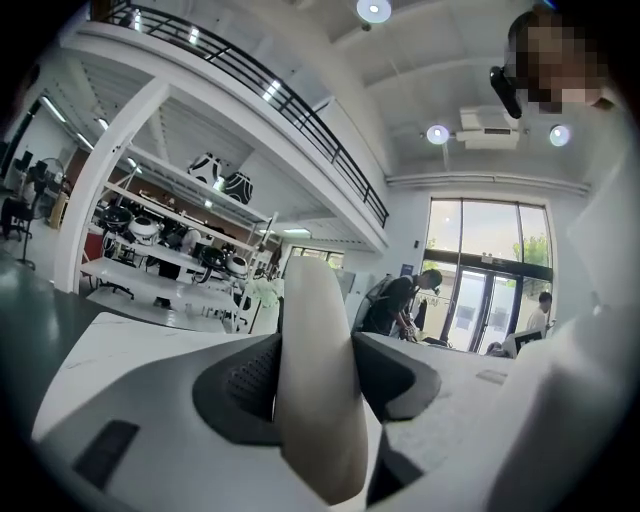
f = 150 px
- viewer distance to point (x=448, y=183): 10.3 ft.
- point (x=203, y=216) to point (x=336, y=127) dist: 18.3 ft.
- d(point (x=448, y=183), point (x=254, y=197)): 17.3 ft.
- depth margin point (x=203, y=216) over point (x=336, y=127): 7.7 ft.
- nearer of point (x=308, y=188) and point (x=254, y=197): Point (x=308, y=188).
